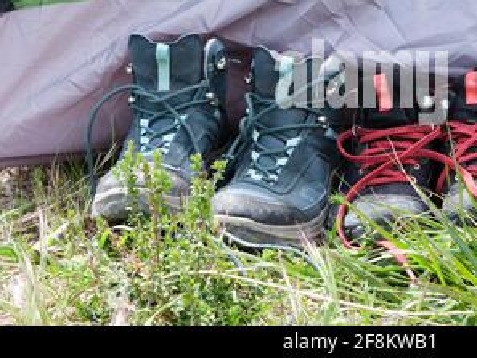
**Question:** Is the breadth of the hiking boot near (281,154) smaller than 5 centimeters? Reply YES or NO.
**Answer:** NO.

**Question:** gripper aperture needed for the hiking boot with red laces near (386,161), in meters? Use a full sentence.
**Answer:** The width of the hiking boot with red laces near (386,161) is 0.100 meters.

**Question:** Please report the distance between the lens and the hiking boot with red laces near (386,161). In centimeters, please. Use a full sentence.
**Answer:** Measured from the camera, the hiking boot with red laces near (386,161) is 165.5 centimeters away.

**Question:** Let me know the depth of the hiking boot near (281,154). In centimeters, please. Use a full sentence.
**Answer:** The hiking boot near (281,154) lies at roughly 165.6 centimeters from the camera.

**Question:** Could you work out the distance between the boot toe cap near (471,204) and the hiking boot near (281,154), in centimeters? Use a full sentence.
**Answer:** The boot toe cap near (471,204) and the hiking boot near (281,154) sit about 19.9 centimeters from each other.

